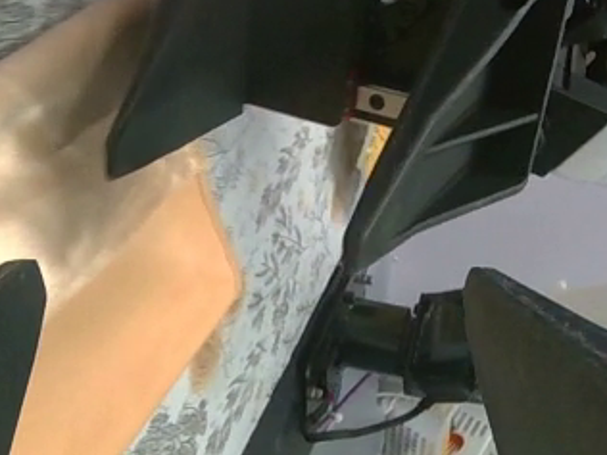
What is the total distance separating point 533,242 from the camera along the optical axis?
88.5cm

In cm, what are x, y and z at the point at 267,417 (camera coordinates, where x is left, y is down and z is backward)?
(2.5, 12.9, -52.1)

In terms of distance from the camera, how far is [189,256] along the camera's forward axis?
0.331 metres

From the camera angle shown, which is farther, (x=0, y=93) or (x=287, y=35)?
(x=287, y=35)

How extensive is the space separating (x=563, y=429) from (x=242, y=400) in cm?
37.3

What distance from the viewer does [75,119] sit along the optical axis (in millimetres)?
229

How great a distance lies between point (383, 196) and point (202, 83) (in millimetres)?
89

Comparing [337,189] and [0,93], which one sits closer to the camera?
[0,93]

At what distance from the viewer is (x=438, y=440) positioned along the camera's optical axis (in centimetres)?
113.1

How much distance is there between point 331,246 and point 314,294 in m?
0.054

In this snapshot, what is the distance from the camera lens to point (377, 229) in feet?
0.627

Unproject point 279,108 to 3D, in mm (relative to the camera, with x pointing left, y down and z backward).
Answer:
(9, -44, -277)

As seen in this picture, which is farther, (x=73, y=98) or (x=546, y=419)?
(x=73, y=98)

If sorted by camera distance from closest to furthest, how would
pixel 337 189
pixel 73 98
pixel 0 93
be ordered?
pixel 0 93 → pixel 73 98 → pixel 337 189

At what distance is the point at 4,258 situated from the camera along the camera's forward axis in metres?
0.207

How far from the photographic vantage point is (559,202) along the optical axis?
850mm

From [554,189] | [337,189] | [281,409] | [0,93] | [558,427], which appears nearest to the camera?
[558,427]

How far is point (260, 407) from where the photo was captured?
1.647 ft

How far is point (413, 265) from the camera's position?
3.145 ft

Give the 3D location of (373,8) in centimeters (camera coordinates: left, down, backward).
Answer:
(-2.4, -7.5, -25.5)

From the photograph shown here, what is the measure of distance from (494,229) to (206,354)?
1.891 ft

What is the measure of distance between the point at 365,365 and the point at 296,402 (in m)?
0.087

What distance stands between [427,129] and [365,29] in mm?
77
